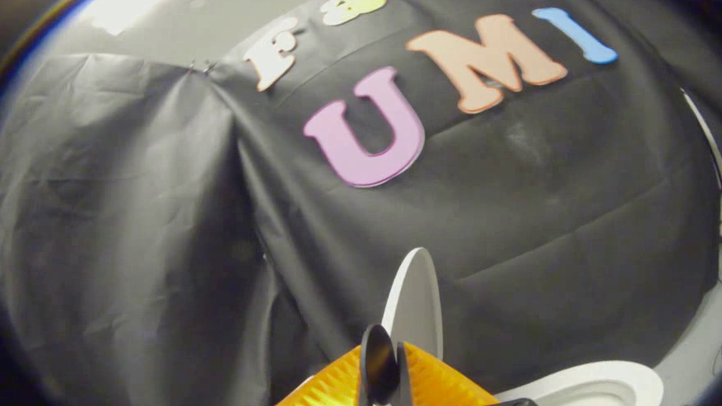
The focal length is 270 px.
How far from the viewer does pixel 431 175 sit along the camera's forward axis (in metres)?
0.598

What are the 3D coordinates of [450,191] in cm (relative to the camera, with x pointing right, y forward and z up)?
(20.2, 57.8, 3.2)

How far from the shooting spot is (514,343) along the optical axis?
49.4 cm

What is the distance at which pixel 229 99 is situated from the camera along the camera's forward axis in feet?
2.984

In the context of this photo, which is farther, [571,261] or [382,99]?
[382,99]

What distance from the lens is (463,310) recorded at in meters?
0.557

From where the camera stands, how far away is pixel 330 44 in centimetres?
72.8

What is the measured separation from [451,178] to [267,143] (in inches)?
22.47

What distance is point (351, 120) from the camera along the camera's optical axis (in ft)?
2.257

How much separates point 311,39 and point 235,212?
2.373ft

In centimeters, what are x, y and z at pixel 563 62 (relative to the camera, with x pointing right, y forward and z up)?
(51.3, 44.1, 45.8)

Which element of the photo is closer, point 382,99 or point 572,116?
point 572,116

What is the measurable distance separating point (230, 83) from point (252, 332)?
42.51 inches

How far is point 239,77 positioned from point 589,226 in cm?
133.2

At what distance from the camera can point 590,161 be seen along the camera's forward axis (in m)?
0.433

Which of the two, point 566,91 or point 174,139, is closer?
point 566,91

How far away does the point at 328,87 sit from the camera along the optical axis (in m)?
0.723
